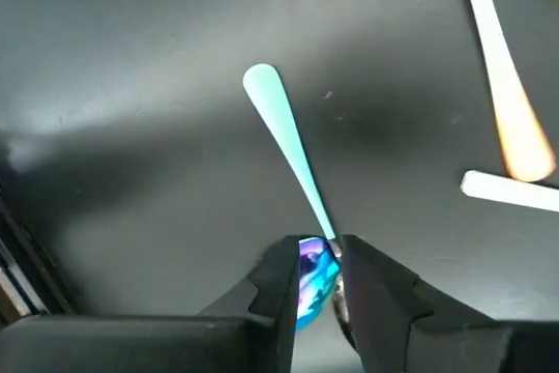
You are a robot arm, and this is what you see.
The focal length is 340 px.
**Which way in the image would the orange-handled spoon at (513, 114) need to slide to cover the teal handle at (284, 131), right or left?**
left

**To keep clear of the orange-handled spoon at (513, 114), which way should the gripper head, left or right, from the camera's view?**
left

